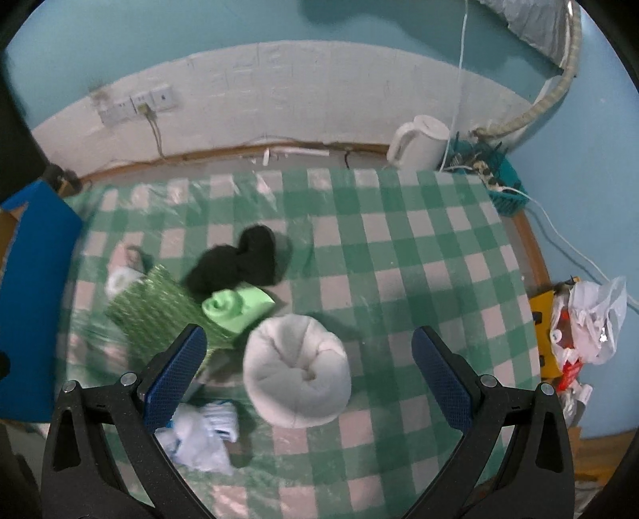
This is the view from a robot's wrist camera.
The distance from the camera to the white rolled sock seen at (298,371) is 0.16 meters.
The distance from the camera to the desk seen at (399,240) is 0.28 meters.
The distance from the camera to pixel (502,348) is 0.21 meters.
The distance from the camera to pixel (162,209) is 0.27 meters.
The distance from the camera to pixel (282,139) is 0.81 meters.
